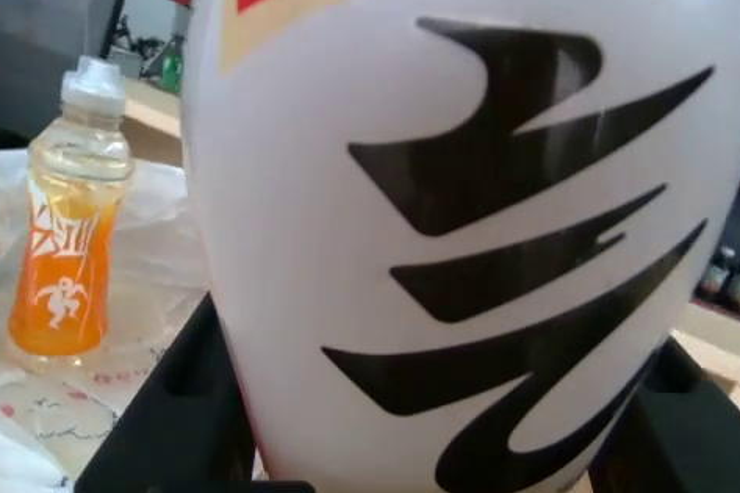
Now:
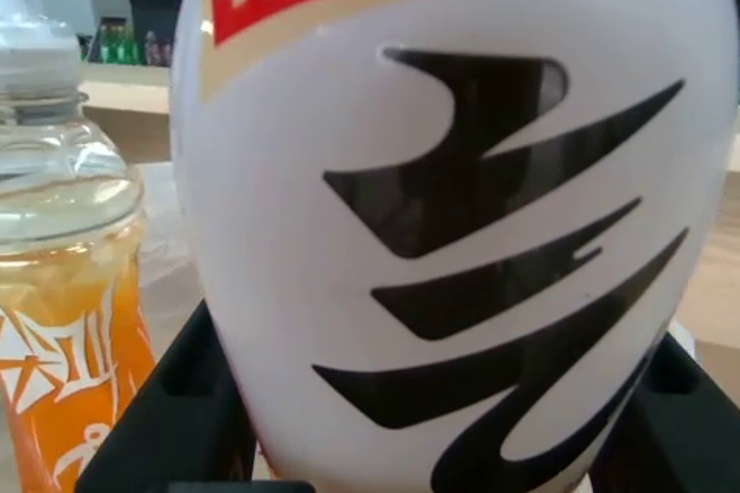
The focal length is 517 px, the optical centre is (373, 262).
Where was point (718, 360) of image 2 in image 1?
hidden
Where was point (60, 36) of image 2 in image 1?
[119, 94]
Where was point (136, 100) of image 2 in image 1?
[159, 121]
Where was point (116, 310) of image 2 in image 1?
[98, 223]
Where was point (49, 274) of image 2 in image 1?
[75, 193]
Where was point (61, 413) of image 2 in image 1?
[53, 263]
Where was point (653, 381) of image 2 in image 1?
on the gripper
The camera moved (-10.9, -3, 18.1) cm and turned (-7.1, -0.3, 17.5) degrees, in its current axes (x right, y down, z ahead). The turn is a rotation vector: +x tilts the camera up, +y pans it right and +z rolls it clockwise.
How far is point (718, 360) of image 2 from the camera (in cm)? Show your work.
Match in image 1: hidden, so can't triangulate
Depth ≈ 37.8 cm
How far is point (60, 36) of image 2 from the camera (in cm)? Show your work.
Match in image 1: (119, 94)
Lens distortion: small
With the camera's turn undone = (119, 94) rotated by (7.1, 0.3, -17.5) degrees = (62, 110)
Disparity in y = 110 - 36 = 74 px
Pixels from centre = 110 - 262 = -152 px
Depth = (focal length · move down - pixels from centre · move ahead) / disparity = (517 · (-3) - (-152) · 18.1) / 74 = (-1551 - (-2751.2)) / 74 = 1200.2 / 74 = 16.2 cm
